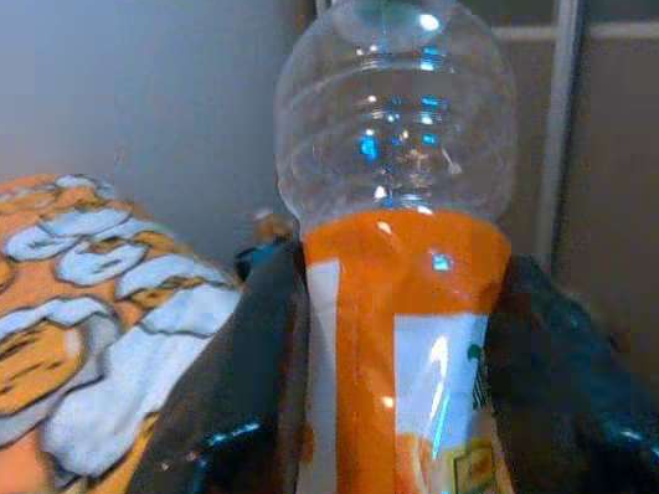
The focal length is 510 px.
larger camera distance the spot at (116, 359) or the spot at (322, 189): The spot at (116, 359)
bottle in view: Yep
